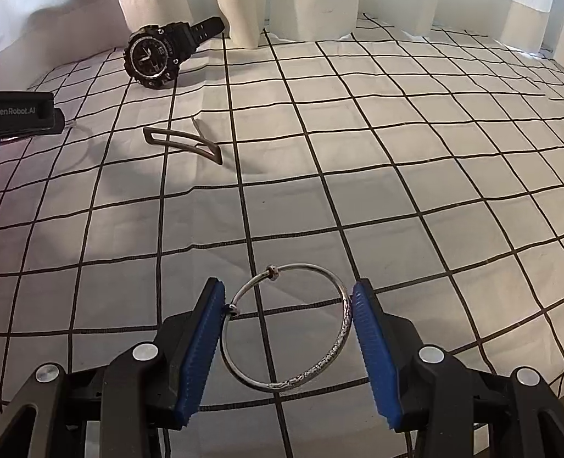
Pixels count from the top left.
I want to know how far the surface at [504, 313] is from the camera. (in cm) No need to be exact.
Roughly 14 cm from the viewpoint.

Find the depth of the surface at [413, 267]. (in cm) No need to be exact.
Roughly 15 cm.

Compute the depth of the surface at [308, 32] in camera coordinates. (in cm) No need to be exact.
About 30 cm.

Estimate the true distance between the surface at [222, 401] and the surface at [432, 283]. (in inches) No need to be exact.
About 4 in, straight-line.

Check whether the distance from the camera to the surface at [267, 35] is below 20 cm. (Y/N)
N.

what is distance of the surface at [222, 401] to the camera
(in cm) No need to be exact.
12 cm, roughly.

